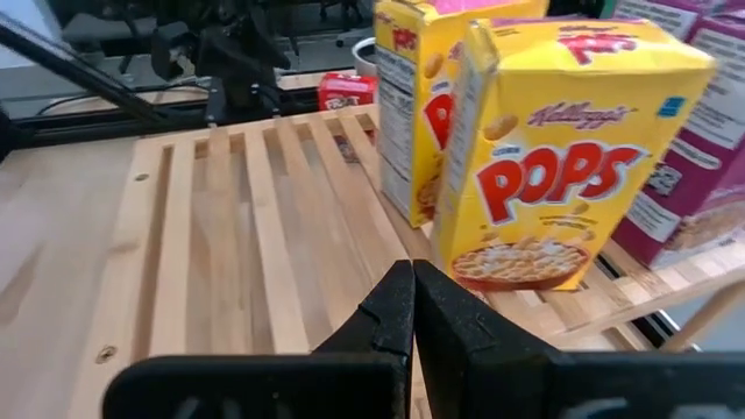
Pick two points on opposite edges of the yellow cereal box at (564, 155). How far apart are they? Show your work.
Physical size ≈ 7.8 cm
Endpoints: (449, 137), (650, 169)
Apparent size = √((650 - 449)² + (169 - 137)²) = 204 px
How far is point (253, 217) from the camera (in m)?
0.244
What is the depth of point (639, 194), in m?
0.199
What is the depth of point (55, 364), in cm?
34.1
